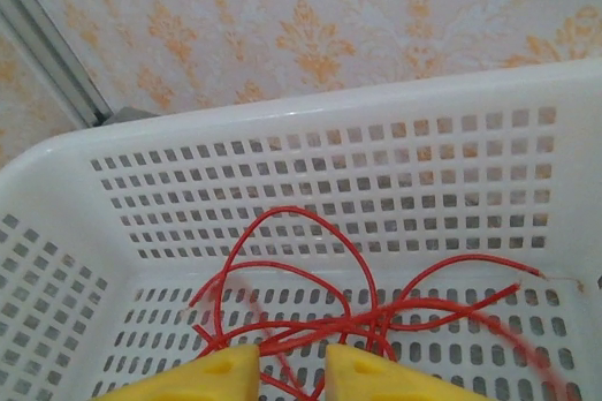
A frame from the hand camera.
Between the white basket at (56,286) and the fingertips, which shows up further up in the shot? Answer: The white basket at (56,286) is further up in the shot.
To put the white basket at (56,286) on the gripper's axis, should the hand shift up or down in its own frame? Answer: It's down.
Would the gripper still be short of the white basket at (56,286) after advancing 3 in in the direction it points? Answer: Yes.
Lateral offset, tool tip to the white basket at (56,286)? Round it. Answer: About 14 cm to the left, I think.
